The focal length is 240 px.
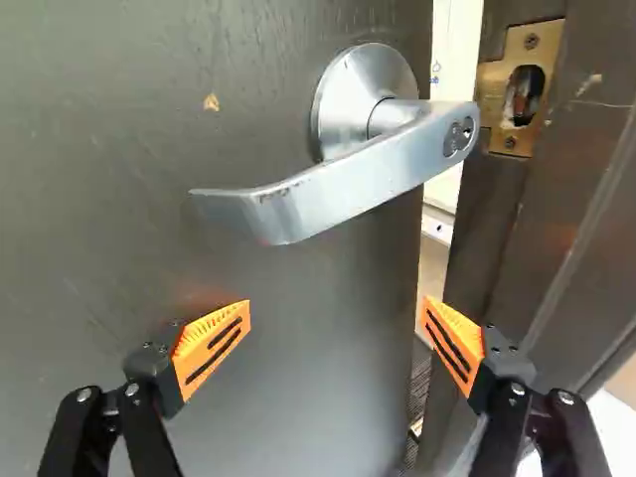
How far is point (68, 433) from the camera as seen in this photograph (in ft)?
0.266

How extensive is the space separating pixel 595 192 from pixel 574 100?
0.047 m

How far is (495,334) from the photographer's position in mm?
125

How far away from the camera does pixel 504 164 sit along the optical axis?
156 mm

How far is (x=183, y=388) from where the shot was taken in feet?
0.381

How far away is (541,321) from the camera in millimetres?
173

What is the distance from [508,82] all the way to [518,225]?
0.288ft

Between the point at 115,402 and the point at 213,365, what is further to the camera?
the point at 213,365

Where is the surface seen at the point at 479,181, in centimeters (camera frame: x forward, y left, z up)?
(17.6, -11.3, 5.1)

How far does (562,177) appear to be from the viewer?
5.05 inches

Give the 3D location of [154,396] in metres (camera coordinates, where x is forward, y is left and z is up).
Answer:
(0.100, 0.074, -0.063)

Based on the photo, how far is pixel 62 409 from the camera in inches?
3.53

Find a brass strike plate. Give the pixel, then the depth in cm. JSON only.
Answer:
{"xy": [495, 92], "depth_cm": 14.6}

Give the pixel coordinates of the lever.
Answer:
(343, 194)

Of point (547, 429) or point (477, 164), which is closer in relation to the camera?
point (547, 429)

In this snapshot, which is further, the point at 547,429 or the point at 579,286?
the point at 579,286

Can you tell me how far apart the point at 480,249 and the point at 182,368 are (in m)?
0.218

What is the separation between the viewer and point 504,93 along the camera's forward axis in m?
0.142

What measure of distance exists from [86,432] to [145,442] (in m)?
0.024
